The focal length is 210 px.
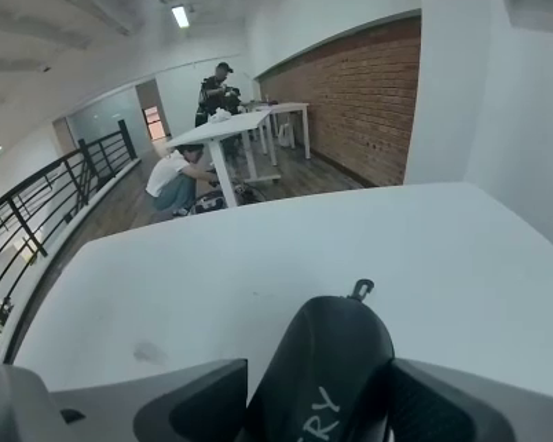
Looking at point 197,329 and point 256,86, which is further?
point 256,86

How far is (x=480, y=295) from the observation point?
0.130 metres

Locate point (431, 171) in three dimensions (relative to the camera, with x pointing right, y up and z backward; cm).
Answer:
(82.0, 30.2, -93.3)

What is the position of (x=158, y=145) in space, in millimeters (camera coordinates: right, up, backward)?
(-3304, 2140, -5608)

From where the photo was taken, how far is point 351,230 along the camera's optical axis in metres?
0.245

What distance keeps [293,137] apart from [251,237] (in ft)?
11.131

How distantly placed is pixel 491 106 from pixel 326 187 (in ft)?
4.993

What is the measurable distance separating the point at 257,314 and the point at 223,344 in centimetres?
3.9

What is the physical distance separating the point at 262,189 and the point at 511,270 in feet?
7.260

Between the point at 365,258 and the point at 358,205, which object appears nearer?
the point at 365,258

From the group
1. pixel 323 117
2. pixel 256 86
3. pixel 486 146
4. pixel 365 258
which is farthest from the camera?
pixel 256 86

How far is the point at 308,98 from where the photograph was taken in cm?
259.4

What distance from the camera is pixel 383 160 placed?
154.9 cm

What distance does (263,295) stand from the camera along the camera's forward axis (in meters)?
0.190

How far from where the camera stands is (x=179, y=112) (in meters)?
5.212

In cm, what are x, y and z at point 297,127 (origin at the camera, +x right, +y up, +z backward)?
(29.3, 146.6, -317.3)

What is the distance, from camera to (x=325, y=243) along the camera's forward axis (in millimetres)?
235

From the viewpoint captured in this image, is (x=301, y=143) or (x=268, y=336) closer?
(x=268, y=336)

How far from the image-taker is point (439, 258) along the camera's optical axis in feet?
0.589

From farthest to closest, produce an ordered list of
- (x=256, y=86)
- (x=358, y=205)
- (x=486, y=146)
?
1. (x=256, y=86)
2. (x=486, y=146)
3. (x=358, y=205)

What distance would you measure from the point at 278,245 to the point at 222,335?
118mm

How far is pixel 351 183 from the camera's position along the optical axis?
2.006 m

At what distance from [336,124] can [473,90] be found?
161.3cm
